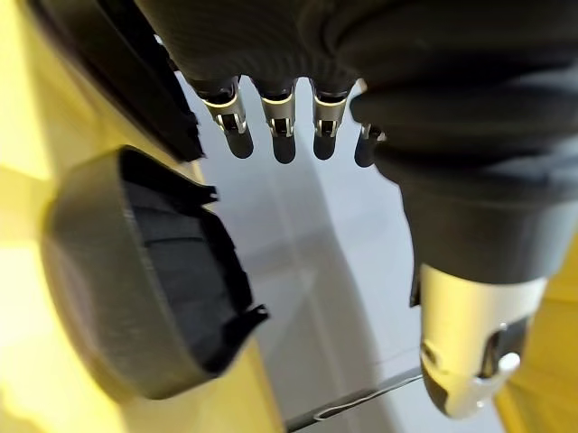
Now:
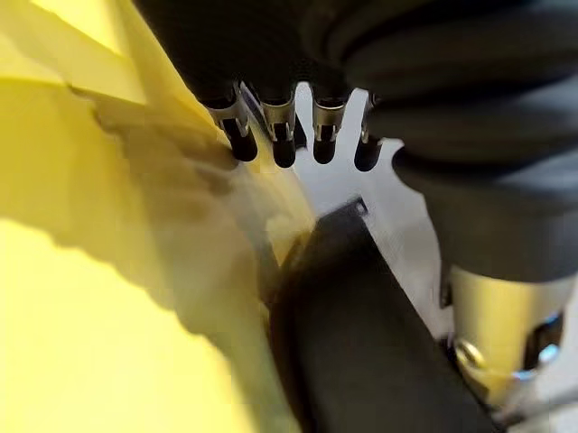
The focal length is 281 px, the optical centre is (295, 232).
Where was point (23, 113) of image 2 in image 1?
out of view
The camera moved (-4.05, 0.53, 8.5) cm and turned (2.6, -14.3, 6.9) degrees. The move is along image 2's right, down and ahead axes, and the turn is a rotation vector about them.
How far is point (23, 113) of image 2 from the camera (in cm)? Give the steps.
Same point in image 1: out of view, so can't triangulate
Depth ≈ 7.7 cm
